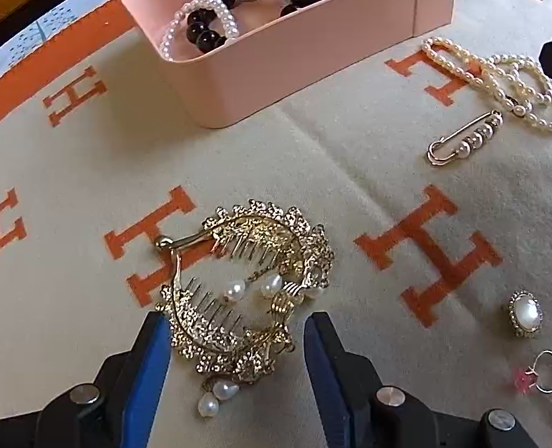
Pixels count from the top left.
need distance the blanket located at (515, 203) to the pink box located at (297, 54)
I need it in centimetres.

approx 12.3 cm

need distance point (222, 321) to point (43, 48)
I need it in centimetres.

approx 30.3 cm

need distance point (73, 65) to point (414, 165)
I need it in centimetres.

approx 25.2 cm

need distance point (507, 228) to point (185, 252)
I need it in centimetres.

approx 14.0 cm

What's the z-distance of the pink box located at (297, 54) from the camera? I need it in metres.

It's 0.173 m away.

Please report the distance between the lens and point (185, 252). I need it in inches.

That's 6.4 in.

